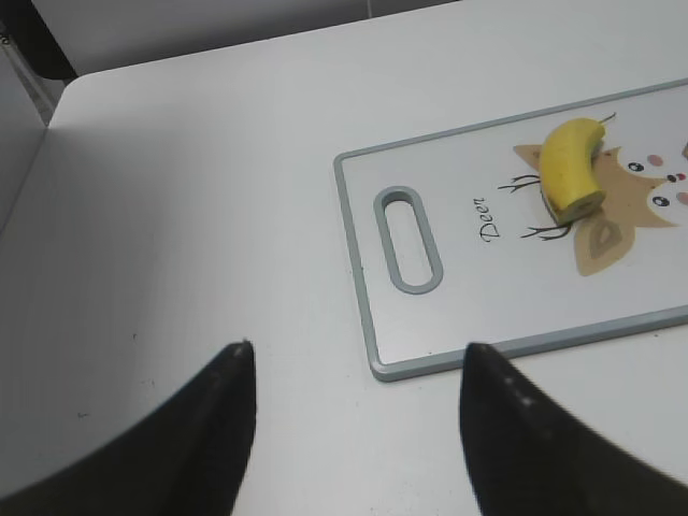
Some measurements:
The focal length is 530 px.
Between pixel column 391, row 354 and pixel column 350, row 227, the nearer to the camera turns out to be pixel column 391, row 354.
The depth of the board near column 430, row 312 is thirty-six centimetres.
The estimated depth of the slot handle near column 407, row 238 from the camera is forty-one centimetres.
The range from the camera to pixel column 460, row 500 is twenty-nine centimetres.
